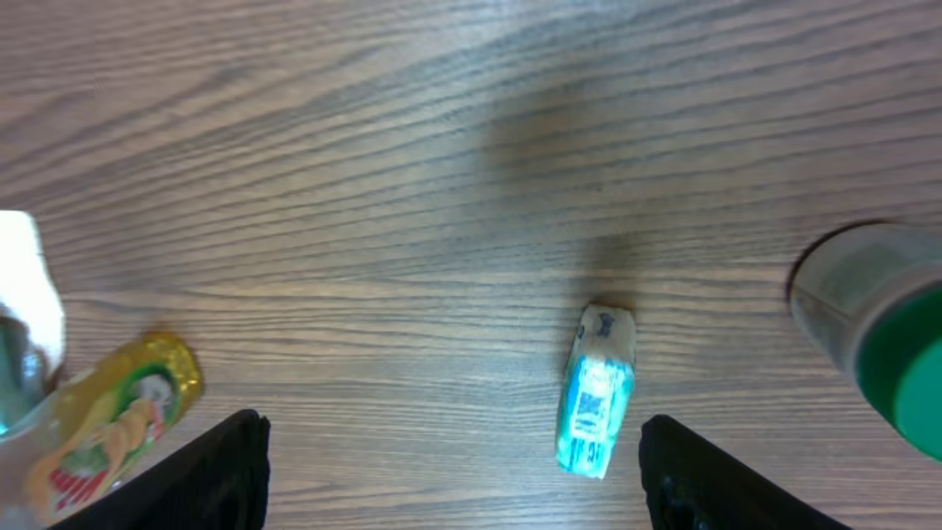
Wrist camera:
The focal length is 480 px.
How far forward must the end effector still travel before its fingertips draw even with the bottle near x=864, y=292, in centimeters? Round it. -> About 9 cm.
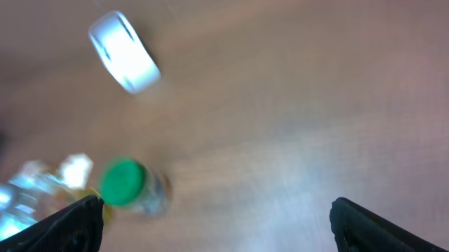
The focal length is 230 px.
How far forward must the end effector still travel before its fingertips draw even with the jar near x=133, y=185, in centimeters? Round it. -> About 17 cm.
